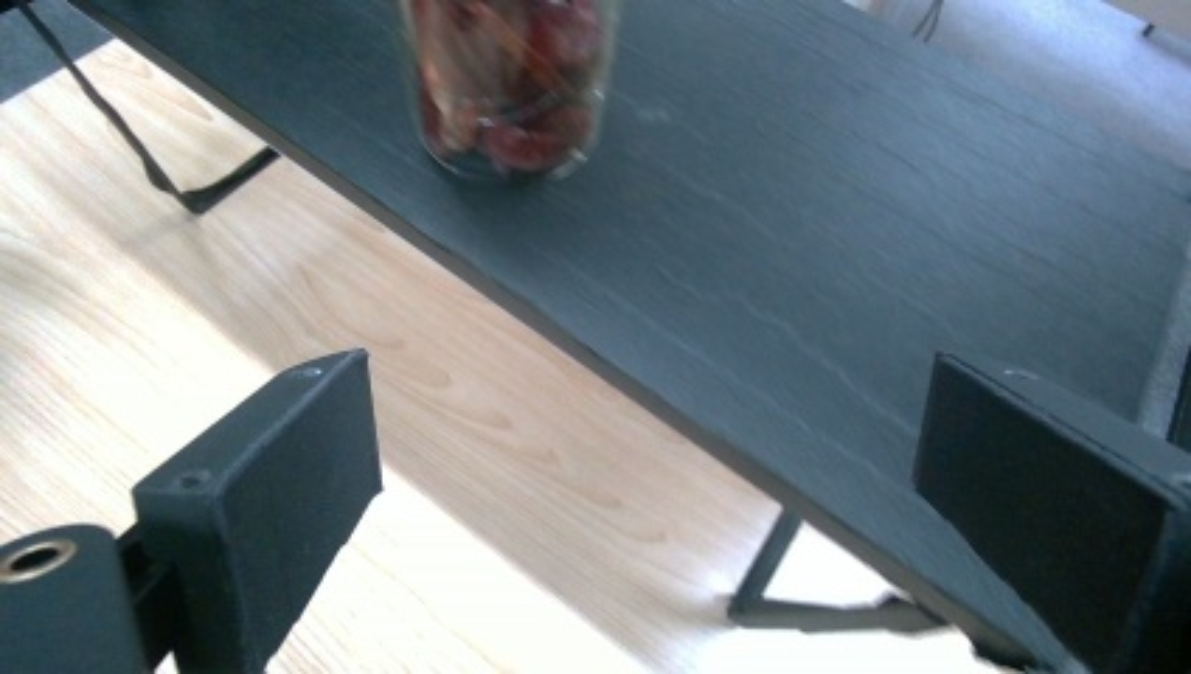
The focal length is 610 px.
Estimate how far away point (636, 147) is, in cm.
21.1
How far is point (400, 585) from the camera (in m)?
0.35
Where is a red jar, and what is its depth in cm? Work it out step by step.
Position in the image: (512, 85)
Edges: (417, 88), (605, 88)
Apparent span = 605 - 417 = 188 px
Real span ≈ 5.5 cm
Distance from the camera = focal length * real span / apparent span = 610 * 5.5 / 188 = 17.8 cm
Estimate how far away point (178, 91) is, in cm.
47.4
